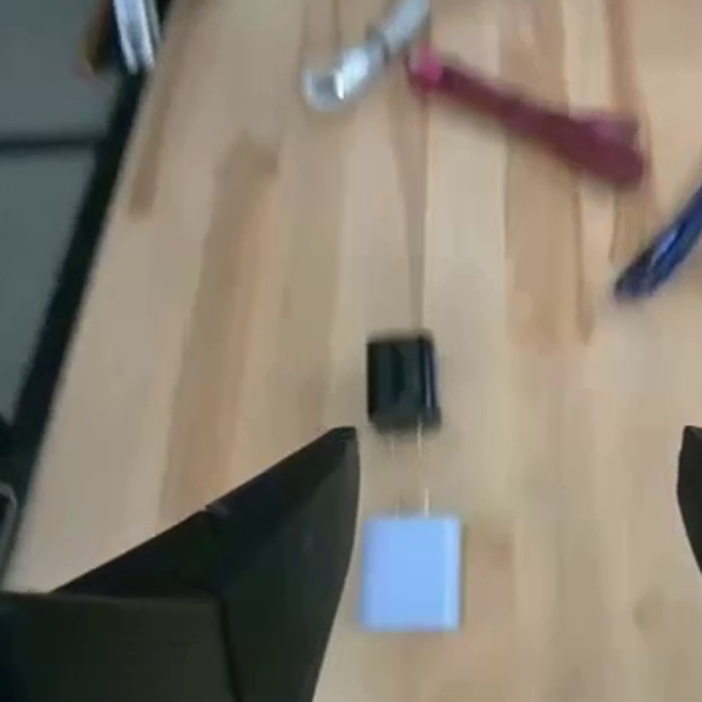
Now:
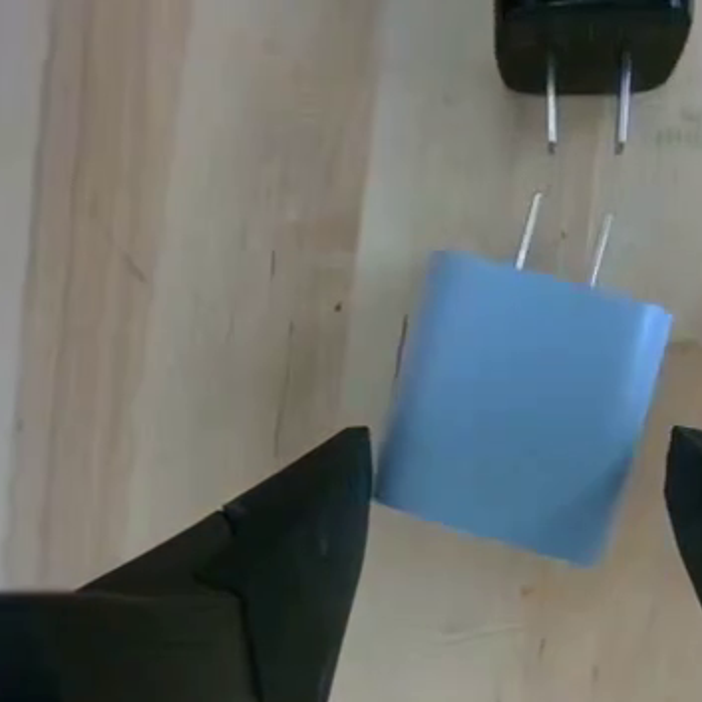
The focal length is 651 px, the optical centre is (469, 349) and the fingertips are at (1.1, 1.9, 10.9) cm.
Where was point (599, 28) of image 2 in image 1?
[404, 415]
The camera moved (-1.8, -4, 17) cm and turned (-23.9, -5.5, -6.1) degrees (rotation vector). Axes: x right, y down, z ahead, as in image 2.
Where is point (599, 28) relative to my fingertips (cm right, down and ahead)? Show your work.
Match in image 1: (404, 415)
Lens distortion: small
Without the rotation = (404, 415) rotated by (23.9, 5.5, 6.1) degrees = (474, 132)
Parallax in x = 474 − 599 = -125 px
Pixels from centre = 474 − 469 = 5 px
Depth = (focal length × move right − pixels from centre × move ahead) ÷ parallax = (651 × (-1.8) − 5 × 17) ÷ (-125) = (-1171.8 − 85) ÷ (-125) = -1256.8 ÷ (-125) = 10.1 cm
Right of the camera = (x − centre x) × depth ÷ focal length = (599 − 469) × 10.1 ÷ 651 = 2.0 cm
Down from the camera = (y − centre y) × depth ÷ focal length = (28 − 349) × 10.1 ÷ 651 = -5.0 cm
Offset = (right, down, depth) − fingertips = (2.0, -5.0, 10.1) − (1.1, 1.9, 10.9) = (0.9, -6.9, -0.8) cm
Is that point where the fingertips would close? no
